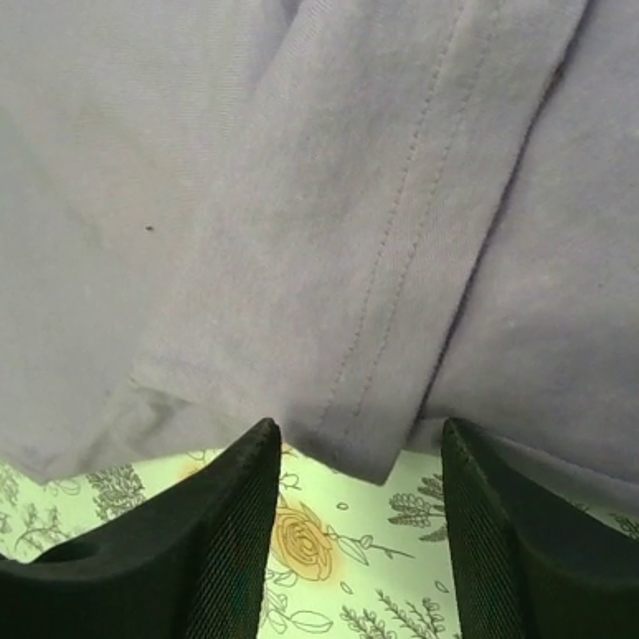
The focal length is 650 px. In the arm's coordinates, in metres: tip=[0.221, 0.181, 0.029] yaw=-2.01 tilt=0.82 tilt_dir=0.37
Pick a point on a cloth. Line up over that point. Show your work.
Cloth: pixel (550, 194)
Going straight down, the gripper lands at: (396, 410)
Error right in the picture: about 0.033 m
Error up in the picture: about 0.055 m
Picture right, in the arm's axes = (cos(yaw), sin(yaw)) = (cos(-2.01), sin(-2.01)) = (-0.425, -0.905)
Picture up, in the arm's axes = (-sin(yaw), cos(yaw)) = (0.905, -0.425)
Move = error right * picture right + error up * picture up = 0.033 * (-0.425, -0.905) + 0.055 * (0.905, -0.425) = (0.036, -0.053) m
Goal = tip + move = (0.221, 0.181) + (0.036, -0.053) = (0.257, 0.128) m
Distance to move = sqrt(0.036^2 + (-0.053)^2) = 0.064 m
Lined up to begin with (within 0.02 m)? 0.064 >= 0.02, so no
